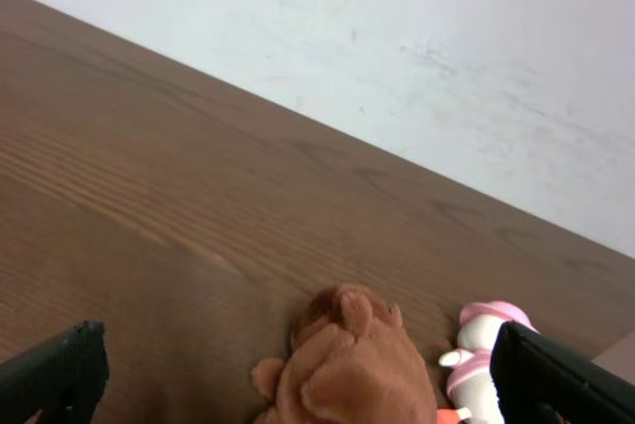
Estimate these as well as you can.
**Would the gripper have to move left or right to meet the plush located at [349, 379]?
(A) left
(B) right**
(B)

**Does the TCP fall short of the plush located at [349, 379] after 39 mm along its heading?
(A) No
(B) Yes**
(B)

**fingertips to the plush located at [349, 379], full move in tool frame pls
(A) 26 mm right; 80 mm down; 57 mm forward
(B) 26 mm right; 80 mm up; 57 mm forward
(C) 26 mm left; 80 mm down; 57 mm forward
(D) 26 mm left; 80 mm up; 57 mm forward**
(A)

